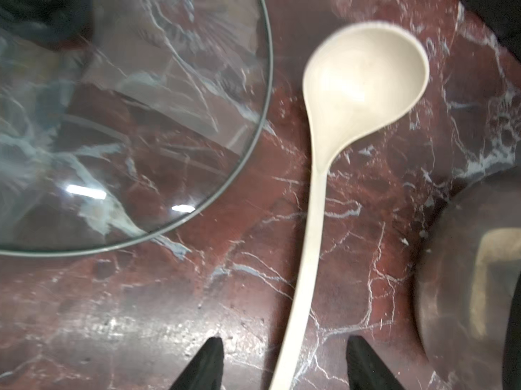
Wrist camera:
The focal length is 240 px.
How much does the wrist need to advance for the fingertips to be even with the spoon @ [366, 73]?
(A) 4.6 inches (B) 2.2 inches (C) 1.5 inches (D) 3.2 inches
(A)
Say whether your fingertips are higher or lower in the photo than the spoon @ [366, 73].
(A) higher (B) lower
(B)
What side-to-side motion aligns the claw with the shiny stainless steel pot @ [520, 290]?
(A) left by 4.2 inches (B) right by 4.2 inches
(B)
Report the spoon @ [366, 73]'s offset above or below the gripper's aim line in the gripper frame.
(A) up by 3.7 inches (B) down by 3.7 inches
(A)
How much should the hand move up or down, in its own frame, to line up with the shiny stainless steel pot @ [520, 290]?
Up by 0.4 inches
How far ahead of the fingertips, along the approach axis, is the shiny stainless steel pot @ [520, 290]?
0.7 inches
